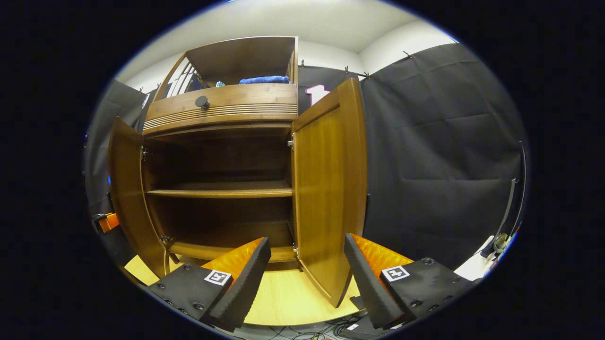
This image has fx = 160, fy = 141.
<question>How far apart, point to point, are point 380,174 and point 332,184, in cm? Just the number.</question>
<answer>96.0</answer>
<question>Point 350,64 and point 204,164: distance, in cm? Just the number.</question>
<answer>160.9</answer>
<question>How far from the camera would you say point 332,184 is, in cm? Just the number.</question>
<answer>24.1</answer>
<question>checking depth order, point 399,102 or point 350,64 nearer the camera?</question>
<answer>point 399,102</answer>
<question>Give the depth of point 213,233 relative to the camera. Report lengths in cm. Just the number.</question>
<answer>65.3</answer>
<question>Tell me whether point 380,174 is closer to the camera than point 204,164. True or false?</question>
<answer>False.</answer>
